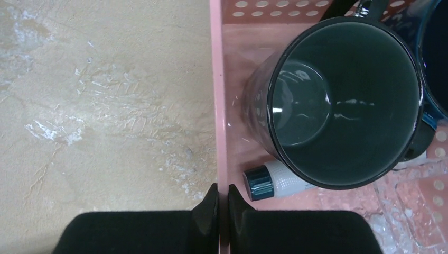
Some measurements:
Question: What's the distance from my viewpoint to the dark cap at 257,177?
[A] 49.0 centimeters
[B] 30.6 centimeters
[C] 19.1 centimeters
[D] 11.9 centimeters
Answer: [C]

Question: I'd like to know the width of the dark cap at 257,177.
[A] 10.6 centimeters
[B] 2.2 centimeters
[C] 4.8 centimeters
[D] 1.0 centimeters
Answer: [B]

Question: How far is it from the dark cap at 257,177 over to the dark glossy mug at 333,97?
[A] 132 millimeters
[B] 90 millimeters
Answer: [B]

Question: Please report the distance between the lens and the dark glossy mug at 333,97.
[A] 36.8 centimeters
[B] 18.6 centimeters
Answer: [B]

